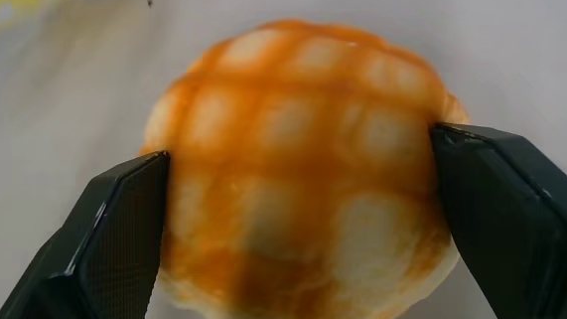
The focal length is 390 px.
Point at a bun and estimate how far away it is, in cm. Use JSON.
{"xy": [297, 179], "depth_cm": 7.9}
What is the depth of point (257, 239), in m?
0.08
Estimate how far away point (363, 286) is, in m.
0.08
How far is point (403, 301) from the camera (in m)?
0.08
